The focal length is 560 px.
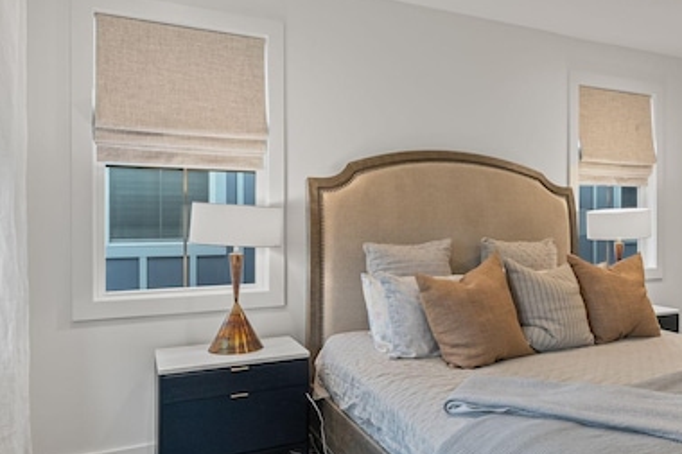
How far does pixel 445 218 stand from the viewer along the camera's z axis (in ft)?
11.6

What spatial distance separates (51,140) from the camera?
2982mm

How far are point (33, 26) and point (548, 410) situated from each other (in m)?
2.89

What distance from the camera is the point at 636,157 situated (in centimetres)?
431

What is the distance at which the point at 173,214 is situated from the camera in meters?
3.28

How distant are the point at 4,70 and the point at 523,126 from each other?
304cm

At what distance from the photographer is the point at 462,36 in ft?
12.3

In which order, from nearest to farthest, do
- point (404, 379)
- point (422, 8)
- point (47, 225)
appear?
point (404, 379) → point (47, 225) → point (422, 8)

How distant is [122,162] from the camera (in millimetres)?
3076

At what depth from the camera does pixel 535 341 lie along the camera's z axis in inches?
108

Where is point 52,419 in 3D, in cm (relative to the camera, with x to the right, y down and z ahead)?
(-137, 93, 298)

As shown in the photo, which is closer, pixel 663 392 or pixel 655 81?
pixel 663 392

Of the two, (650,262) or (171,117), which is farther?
(650,262)

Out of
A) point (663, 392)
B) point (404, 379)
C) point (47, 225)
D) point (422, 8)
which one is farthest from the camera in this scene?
point (422, 8)

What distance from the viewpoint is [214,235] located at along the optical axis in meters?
2.82

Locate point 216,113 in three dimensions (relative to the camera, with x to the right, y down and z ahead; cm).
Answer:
(-66, -62, 320)

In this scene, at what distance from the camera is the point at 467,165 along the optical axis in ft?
12.0

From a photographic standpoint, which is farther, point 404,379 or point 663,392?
point 404,379

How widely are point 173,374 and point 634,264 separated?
2531 millimetres

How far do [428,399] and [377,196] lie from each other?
158 centimetres

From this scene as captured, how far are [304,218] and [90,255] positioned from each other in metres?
1.10

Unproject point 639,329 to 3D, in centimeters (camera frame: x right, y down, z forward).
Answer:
(165, 57, 292)

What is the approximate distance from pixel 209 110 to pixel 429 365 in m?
1.80
